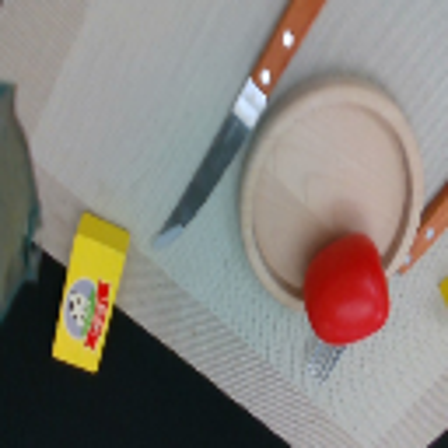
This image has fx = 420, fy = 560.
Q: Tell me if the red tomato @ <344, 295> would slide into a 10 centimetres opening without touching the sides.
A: yes
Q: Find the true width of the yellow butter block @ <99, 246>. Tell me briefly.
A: Around 3 centimetres across.
